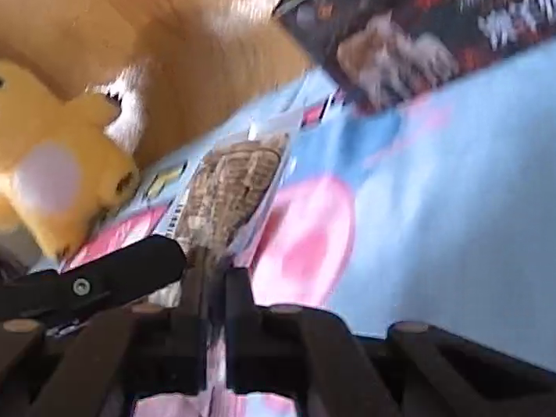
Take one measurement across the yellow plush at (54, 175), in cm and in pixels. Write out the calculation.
True size ≈ 20.4 cm
Opposite edges: (18, 66), (79, 247)
Size in the image = √((79 − 18)² + (247 − 66)²) = 191 px
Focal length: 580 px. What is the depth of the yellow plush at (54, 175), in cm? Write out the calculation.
Depth = focal length × true size ÷ size in the image = 580 × 20.4 ÷ 191 = 61.9 cm
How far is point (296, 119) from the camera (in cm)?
41.9
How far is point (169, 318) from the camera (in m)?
0.100
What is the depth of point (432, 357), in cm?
7.6
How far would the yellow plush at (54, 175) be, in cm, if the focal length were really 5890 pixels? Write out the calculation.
Depth = focal length × true size ÷ size in the image = 5890 × 20.4 ÷ 191 = 629.1 cm
